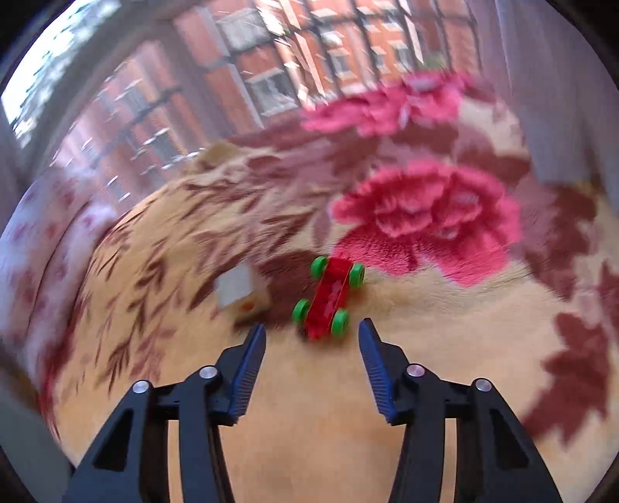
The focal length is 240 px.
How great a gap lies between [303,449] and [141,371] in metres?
0.207

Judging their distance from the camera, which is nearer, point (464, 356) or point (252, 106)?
point (464, 356)

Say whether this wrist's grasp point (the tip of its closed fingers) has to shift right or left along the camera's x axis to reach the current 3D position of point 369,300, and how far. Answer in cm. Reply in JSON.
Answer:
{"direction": "right", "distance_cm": 4.4}

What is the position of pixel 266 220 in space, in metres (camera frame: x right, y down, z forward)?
(-0.053, -0.057, 0.274)

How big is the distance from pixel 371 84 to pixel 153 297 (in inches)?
25.86

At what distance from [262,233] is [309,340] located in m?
0.137

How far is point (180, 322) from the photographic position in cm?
22.9

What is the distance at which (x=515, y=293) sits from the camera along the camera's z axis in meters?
0.136

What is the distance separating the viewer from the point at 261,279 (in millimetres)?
223

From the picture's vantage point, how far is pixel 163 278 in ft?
0.898

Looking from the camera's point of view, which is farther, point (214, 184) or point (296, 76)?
point (296, 76)

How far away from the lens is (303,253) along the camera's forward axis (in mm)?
228

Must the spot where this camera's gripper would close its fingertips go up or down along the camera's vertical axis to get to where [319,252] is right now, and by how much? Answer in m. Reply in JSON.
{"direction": "up", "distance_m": 0.051}

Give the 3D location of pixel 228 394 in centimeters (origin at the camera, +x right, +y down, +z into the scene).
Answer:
(-2.8, 4.2, 6.9)

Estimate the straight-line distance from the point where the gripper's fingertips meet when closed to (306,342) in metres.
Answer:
0.052

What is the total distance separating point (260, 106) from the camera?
1.692 ft

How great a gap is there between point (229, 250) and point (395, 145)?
265 mm

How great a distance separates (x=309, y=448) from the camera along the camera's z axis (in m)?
0.117

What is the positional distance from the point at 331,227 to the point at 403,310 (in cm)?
11.1

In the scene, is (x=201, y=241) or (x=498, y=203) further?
(x=201, y=241)

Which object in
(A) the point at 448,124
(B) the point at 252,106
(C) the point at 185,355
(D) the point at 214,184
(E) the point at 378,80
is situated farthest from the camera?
(B) the point at 252,106

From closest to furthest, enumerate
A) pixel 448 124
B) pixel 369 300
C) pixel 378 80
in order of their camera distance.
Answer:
pixel 369 300 → pixel 448 124 → pixel 378 80

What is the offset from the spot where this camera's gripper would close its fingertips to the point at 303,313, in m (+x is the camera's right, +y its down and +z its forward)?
(-0.007, -0.003, 0.048)

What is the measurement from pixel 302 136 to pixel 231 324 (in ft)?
1.149

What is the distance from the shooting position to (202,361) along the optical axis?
0.192 metres

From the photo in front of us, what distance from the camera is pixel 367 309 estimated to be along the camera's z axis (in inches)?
6.96

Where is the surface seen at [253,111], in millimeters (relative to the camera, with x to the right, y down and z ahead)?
(-155, -421, 526)
